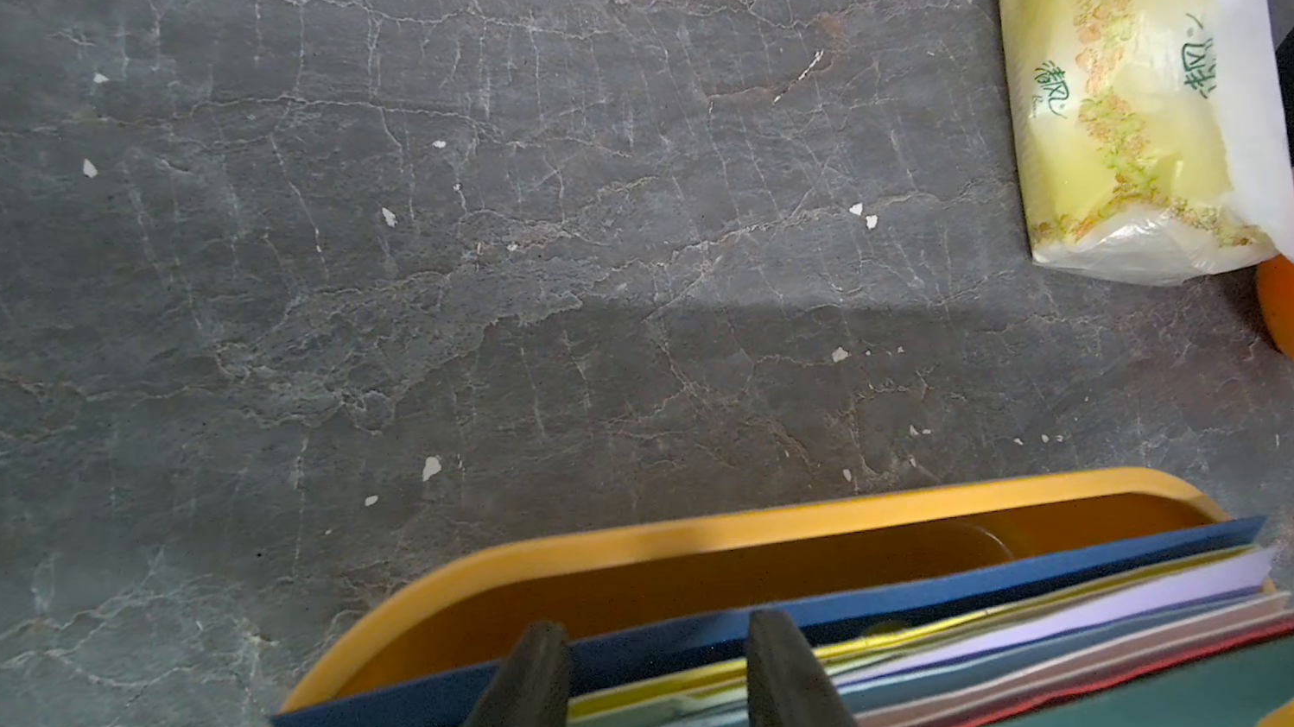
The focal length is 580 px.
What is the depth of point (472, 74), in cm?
18.5
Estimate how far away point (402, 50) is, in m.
0.180
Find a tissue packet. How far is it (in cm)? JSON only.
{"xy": [1129, 101], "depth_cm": 21.8}
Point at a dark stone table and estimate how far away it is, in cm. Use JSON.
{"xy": [366, 192], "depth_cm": 16.9}
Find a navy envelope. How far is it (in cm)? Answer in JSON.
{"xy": [413, 720], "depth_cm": 8.7}
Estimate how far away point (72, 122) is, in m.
0.152
